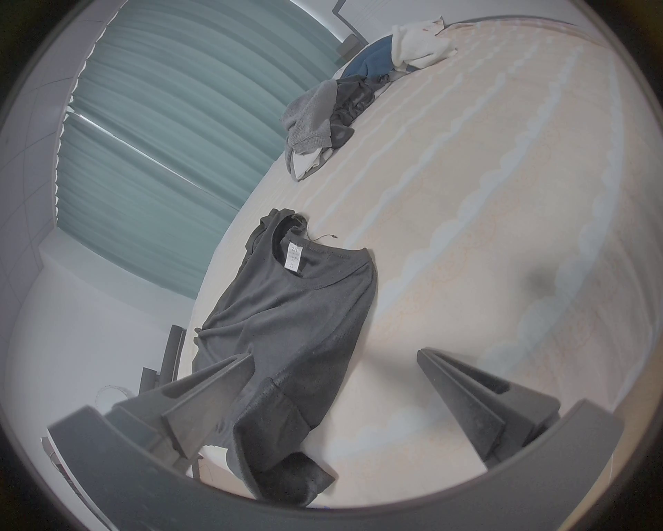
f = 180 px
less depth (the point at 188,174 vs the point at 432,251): point at 432,251
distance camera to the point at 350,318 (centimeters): 13.0
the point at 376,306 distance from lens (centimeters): 12.5
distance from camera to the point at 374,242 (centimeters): 15.3
